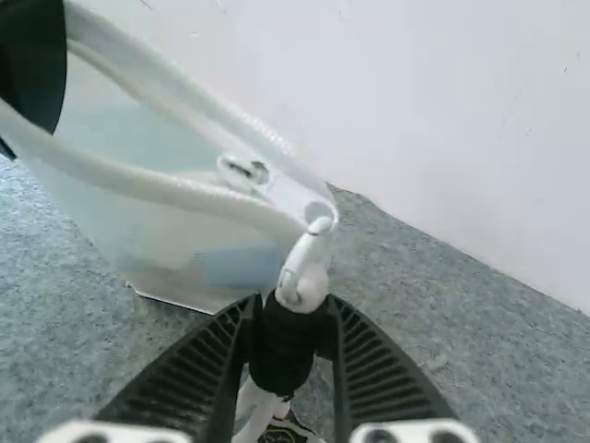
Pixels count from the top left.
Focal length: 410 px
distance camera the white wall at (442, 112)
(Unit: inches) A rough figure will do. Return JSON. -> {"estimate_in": 15}
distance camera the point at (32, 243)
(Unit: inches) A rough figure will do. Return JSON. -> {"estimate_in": 13}
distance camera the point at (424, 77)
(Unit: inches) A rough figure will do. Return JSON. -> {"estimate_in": 15}
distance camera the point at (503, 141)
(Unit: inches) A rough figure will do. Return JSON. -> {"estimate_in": 14}
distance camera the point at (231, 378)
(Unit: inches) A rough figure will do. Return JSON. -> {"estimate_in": 4}
